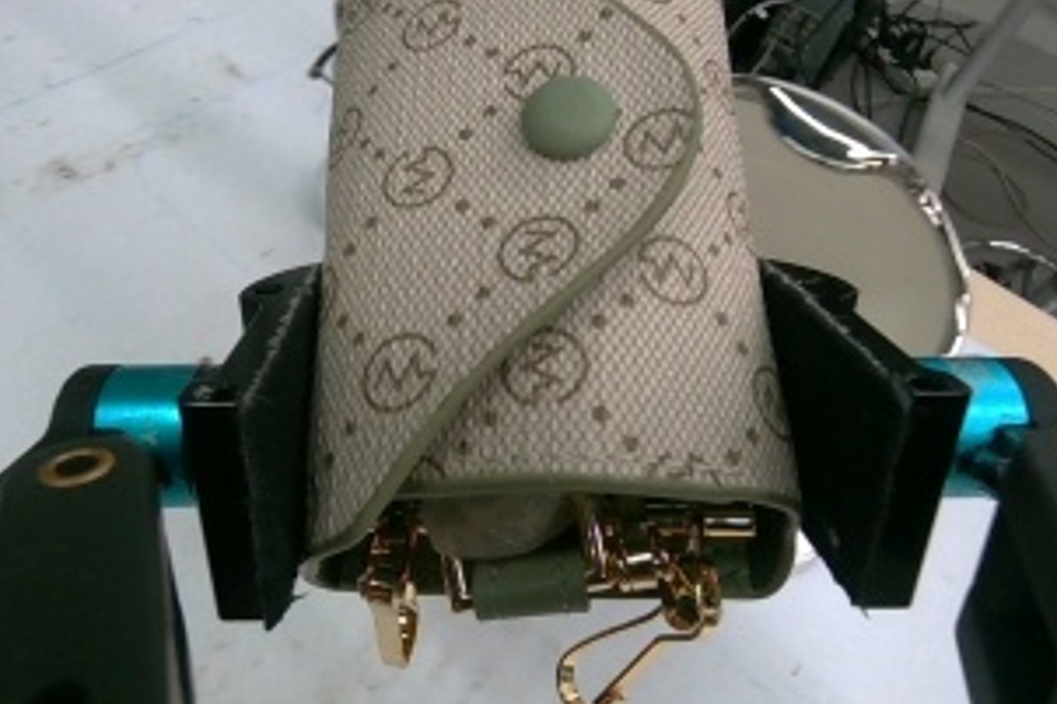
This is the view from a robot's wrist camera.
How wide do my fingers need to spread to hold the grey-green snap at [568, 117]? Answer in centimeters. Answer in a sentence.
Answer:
Edge to edge, the grey-green snap at [568, 117] spans 1.2 centimeters.
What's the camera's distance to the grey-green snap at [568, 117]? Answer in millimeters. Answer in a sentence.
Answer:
Seen from the camera, the grey-green snap at [568, 117] lies at a depth of 92 millimeters.
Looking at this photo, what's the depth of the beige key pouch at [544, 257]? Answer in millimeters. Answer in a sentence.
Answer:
The beige key pouch at [544, 257] appears at a camera distance of 89 millimeters.
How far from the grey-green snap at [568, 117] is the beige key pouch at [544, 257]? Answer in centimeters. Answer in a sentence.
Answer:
The beige key pouch at [544, 257] and the grey-green snap at [568, 117] sit about 1.8 centimeters from each other.
